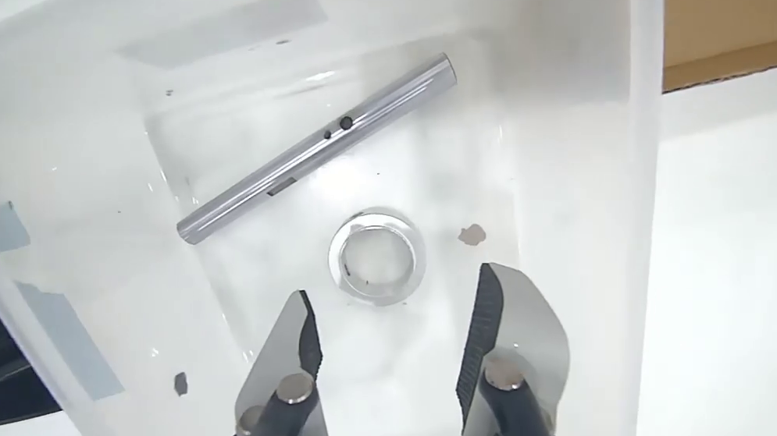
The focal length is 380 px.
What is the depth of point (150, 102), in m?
0.178
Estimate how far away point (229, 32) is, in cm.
17.0
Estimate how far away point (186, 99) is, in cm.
17.8
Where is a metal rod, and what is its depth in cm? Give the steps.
Position in the image: (321, 148)
Opposite edges: (179, 234), (451, 66)
Apparent size = √((451 − 179)² + (234 − 66)²) = 320 px
Real size ≈ 16.1 cm
Distance = focal length × real size / apparent size = 380 × 16.1 / 320 = 19.1 cm
